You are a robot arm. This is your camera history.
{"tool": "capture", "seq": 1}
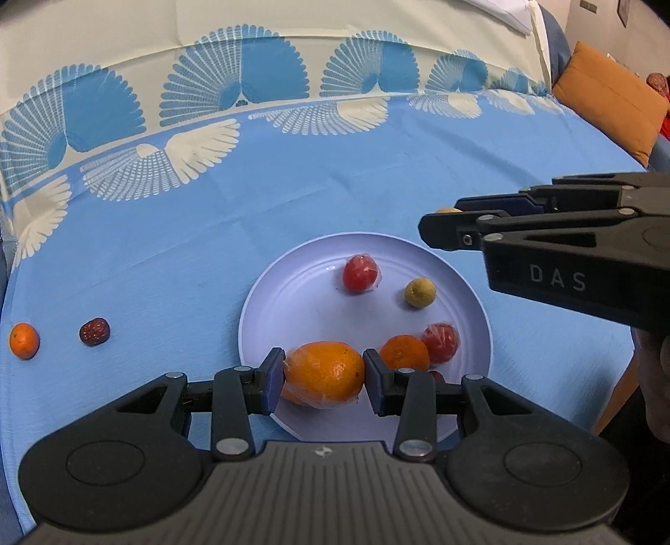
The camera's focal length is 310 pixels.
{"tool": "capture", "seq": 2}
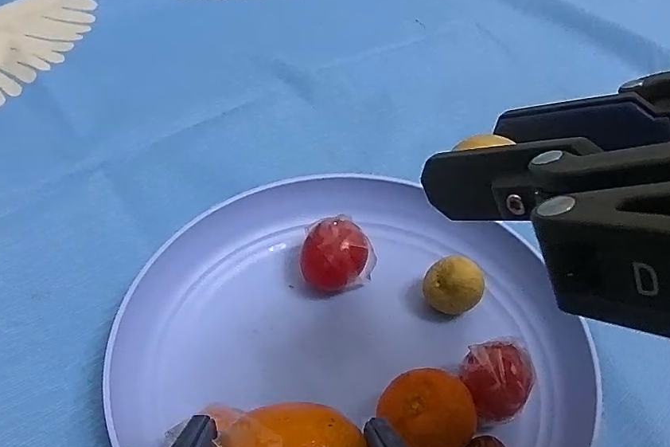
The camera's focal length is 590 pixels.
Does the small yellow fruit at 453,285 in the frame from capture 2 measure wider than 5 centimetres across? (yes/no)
no
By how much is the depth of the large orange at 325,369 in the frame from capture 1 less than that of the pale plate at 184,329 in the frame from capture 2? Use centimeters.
13.2
